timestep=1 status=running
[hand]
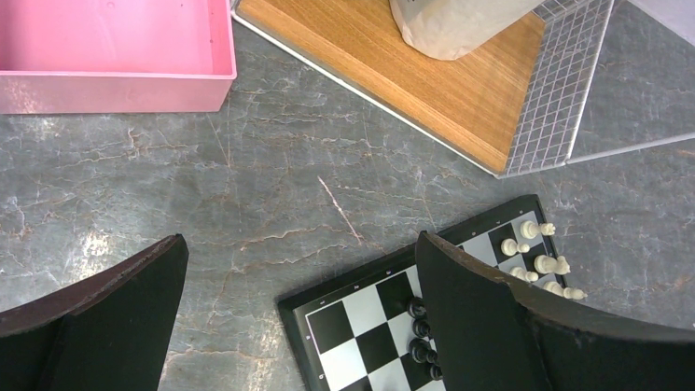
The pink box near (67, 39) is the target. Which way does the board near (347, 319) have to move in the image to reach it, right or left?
left
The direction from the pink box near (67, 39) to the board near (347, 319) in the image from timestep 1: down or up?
down
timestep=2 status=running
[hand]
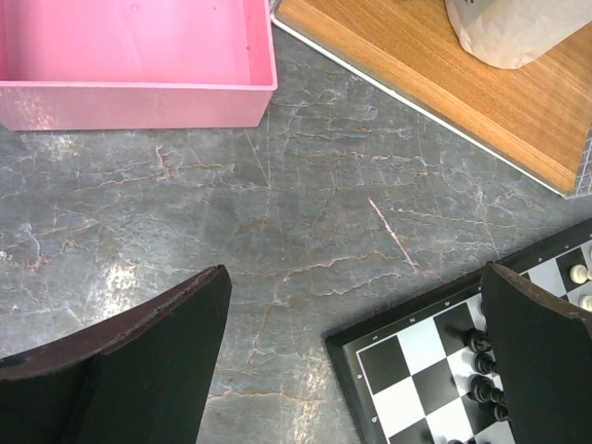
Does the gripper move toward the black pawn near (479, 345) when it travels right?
yep
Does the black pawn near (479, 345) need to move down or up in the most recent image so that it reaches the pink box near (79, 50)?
up
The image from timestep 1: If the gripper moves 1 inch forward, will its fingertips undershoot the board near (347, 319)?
yep
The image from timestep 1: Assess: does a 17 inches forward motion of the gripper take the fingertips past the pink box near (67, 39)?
yep
